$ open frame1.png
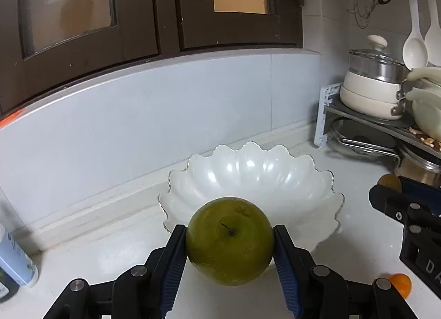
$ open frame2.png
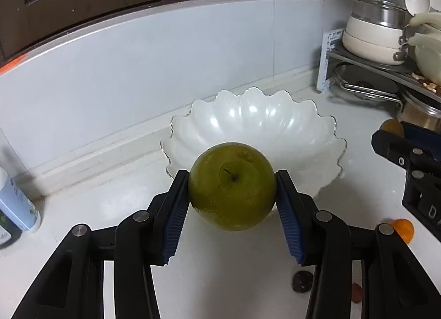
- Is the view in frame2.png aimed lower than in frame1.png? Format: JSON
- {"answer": "yes"}
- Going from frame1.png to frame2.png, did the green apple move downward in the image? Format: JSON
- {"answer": "no"}
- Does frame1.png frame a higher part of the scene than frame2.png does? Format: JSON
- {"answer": "yes"}
